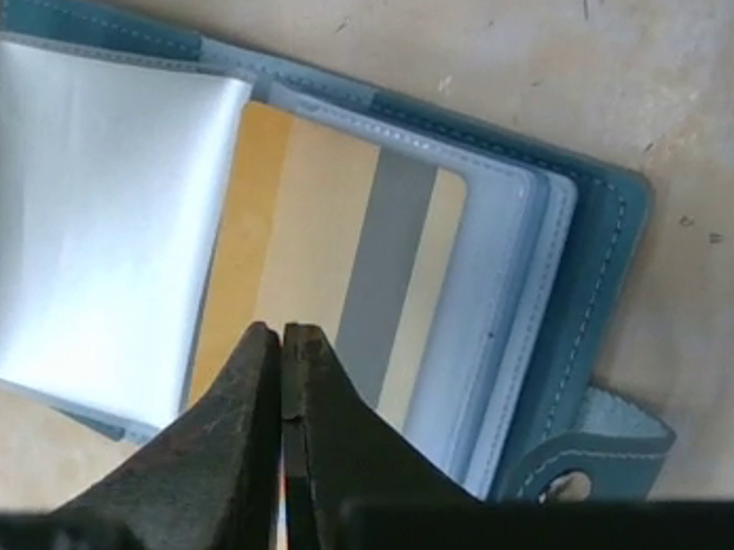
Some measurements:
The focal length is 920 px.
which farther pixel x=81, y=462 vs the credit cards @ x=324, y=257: Pixel x=81, y=462
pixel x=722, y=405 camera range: 169 mm
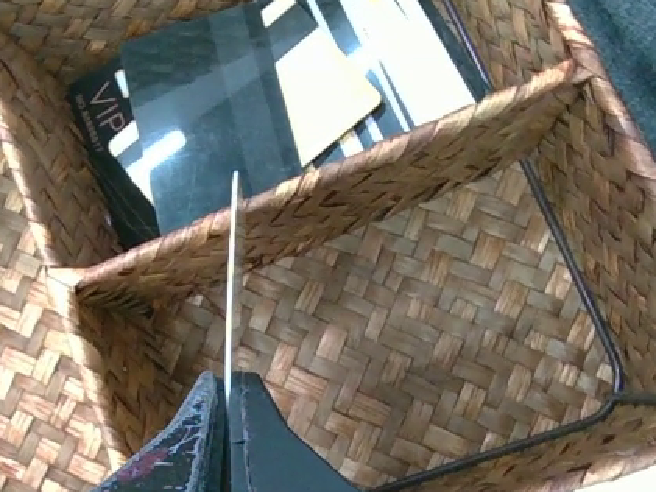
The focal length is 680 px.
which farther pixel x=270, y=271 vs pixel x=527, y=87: Pixel x=270, y=271
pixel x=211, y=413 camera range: 112 mm
